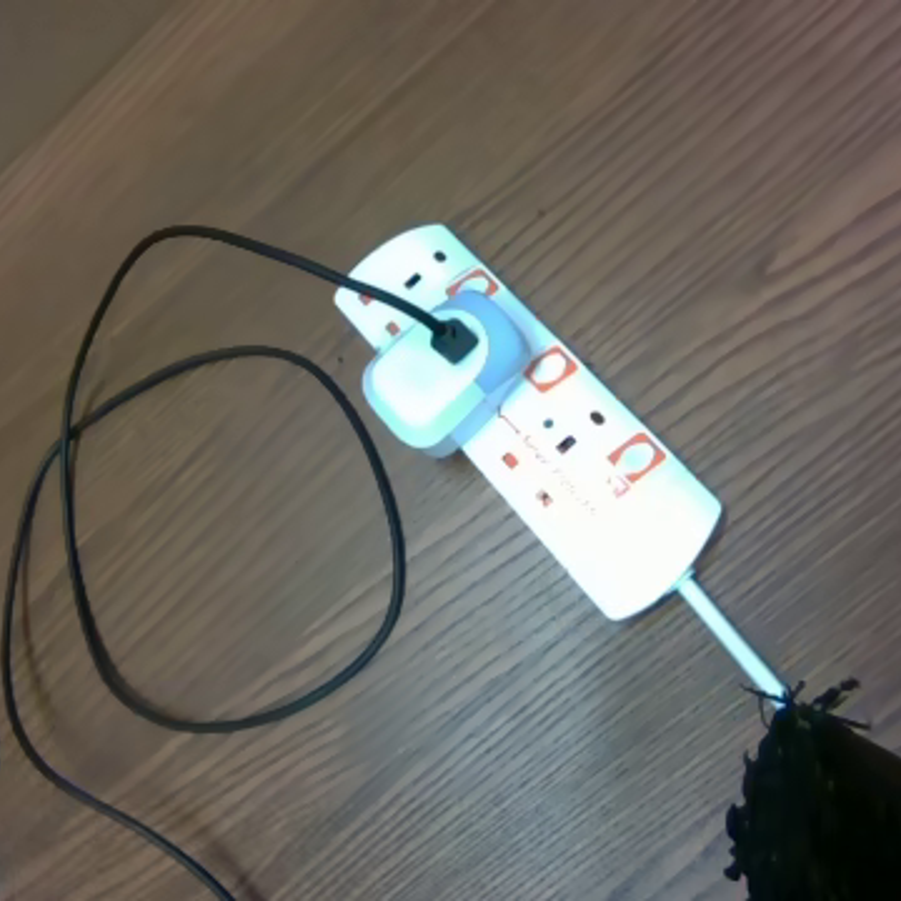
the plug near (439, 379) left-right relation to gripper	Right
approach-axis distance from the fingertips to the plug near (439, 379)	24.9 centimeters
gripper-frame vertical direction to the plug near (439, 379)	Down
